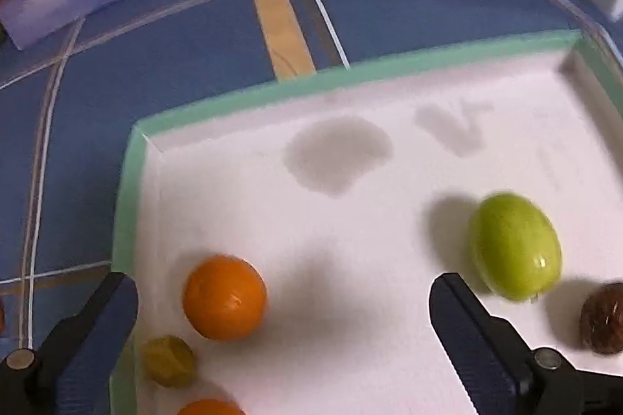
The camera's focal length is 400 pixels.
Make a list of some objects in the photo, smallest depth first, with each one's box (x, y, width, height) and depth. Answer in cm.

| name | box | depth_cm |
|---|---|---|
| green fruit | [469, 192, 93, 110] | 13.2 |
| orange fruit | [183, 255, 84, 86] | 15.4 |

